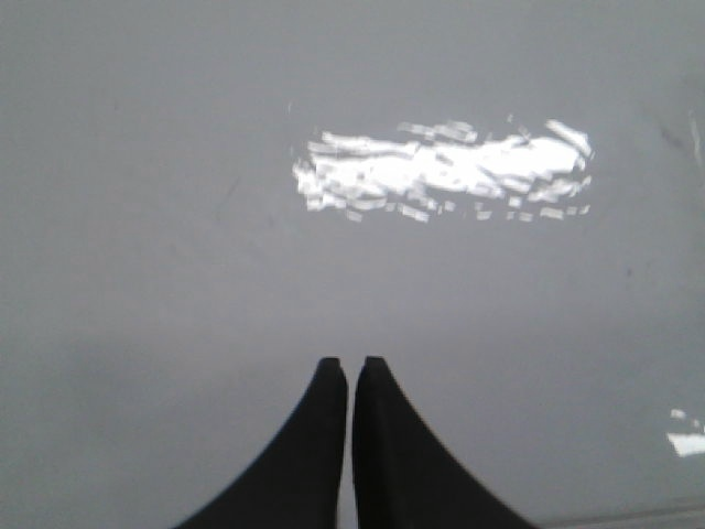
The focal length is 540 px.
distance between pixel <616, 193> and pixel <535, 355> (inches) = 2.9
pixel <43, 217> z distance from camera (inches) = 7.8
depth reading for pixel <511, 56> (inches) = 9.1
pixel <535, 355> depth estimate (inches) = 8.1
pixel <390, 418> distance to camera (inches) = 3.4
